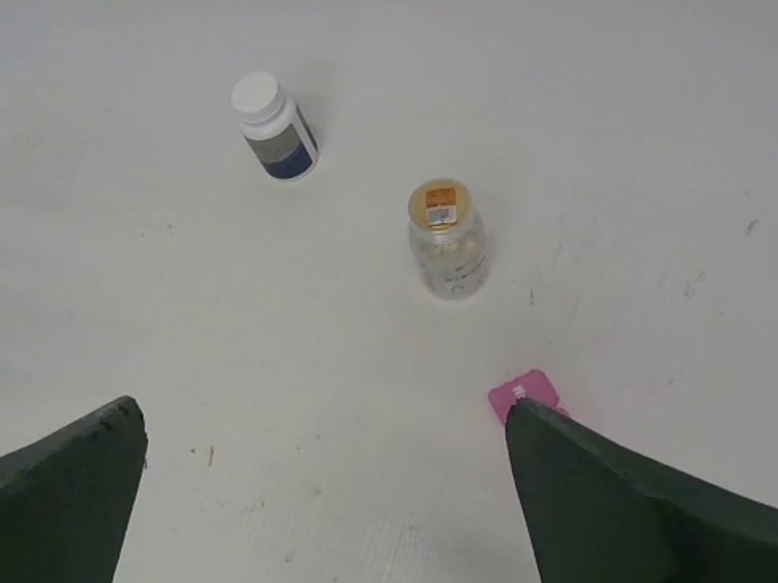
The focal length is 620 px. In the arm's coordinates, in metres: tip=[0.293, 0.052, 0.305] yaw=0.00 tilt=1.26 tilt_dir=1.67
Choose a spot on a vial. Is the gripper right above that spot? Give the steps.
Vial: pixel (451, 249)
Going straight down, the gripper lands at: (453, 514)
Offset right in the image ≈ 0.016 m
Offset up in the image ≈ 0.157 m
Image right, in the arm's axes = (cos(yaw), sin(yaw)) = (cos(0.00), sin(0.00)) = (1.000, 0.000)
Image up, in the arm's axes = (-sin(yaw), cos(yaw)) = (0.000, 1.000)
Move = offset right × image right + offset up × image up = 0.016 × (1.000, 0.000) + 0.157 × (0.000, 1.000) = (0.016, 0.157) m
New position = tip + move = (0.293, 0.052) + (0.016, 0.157) = (0.309, 0.209) m
Length of the move = √(0.016² + 0.157²) = 0.158 m
Lined up (within 0.02 m)? 0.158 ≥ 0.02, so no
